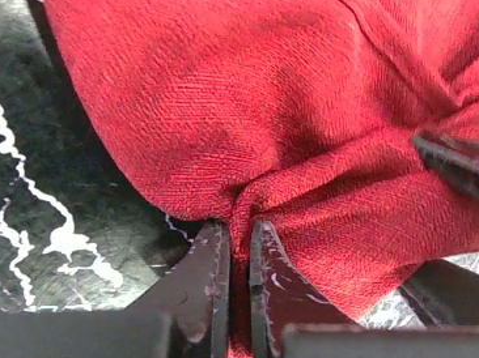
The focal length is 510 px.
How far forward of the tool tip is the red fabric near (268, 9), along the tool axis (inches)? ~1.2 inches.
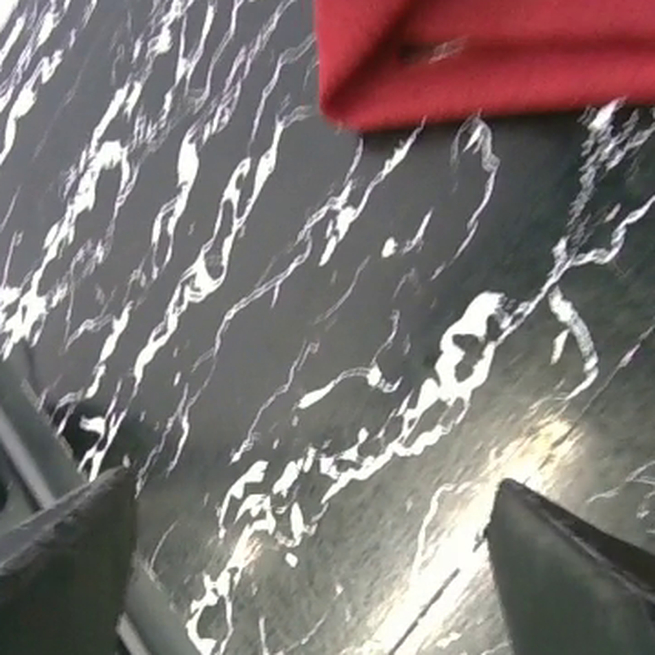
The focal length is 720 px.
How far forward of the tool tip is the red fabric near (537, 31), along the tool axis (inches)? ~7.9 inches.
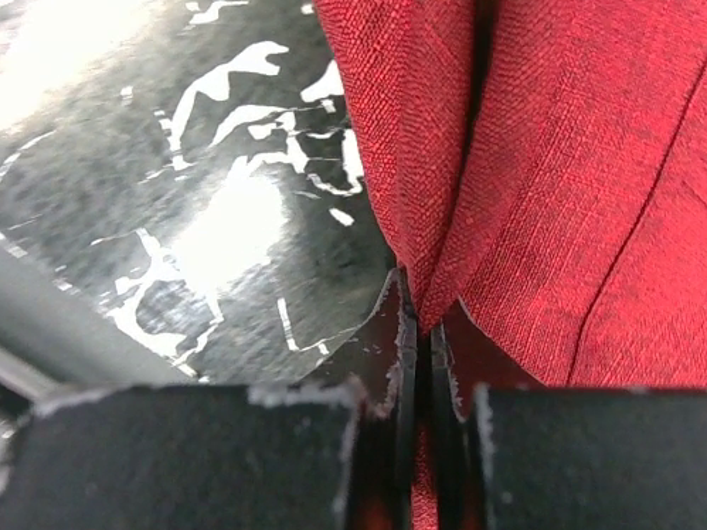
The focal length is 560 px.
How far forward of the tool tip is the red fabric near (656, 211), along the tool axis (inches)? ~0.7 inches.
